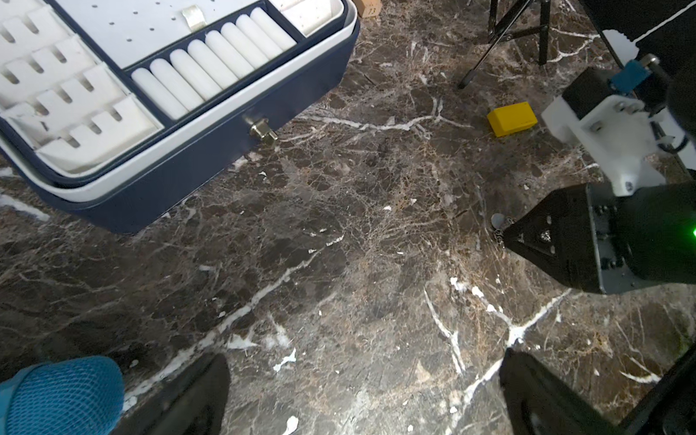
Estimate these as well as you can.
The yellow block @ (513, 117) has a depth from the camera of 32.9 cm.
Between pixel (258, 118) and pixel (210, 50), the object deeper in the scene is pixel (258, 118).
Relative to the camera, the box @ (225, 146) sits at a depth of 21.5 cm.
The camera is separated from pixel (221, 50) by 19.3 cm.
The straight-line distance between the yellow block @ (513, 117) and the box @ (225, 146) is 31.4 cm.
